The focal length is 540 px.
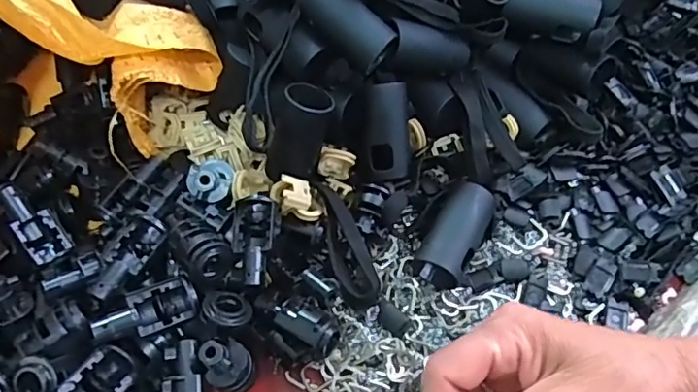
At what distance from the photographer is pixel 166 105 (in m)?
0.40

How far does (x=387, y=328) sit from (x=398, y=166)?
103 millimetres

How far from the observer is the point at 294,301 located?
0.33m

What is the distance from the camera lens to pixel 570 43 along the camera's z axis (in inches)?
14.60

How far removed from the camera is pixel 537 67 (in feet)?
1.28

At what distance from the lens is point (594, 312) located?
0.32 meters

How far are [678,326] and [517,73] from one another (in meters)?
0.20

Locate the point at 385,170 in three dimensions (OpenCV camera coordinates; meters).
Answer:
(0.024, -0.016, 0.353)

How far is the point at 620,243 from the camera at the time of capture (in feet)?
1.09

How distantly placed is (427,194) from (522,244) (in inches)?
2.71

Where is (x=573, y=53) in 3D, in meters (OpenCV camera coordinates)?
(0.153, -0.096, 0.370)

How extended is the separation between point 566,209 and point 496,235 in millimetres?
49

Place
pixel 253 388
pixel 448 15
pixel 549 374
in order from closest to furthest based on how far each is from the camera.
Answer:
pixel 549 374
pixel 253 388
pixel 448 15

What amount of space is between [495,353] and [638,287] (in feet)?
0.50

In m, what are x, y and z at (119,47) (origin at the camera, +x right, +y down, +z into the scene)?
(-0.135, -0.088, 0.327)

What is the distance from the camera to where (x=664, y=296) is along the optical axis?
32.3 centimetres

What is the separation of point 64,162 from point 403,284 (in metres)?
0.25

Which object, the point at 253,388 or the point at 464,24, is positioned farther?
the point at 464,24

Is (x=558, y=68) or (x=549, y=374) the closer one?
(x=549, y=374)

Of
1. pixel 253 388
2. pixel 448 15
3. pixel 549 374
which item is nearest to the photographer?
pixel 549 374

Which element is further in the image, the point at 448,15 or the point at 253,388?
the point at 448,15

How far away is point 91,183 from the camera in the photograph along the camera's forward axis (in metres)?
0.37

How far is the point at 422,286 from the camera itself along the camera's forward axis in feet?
1.09
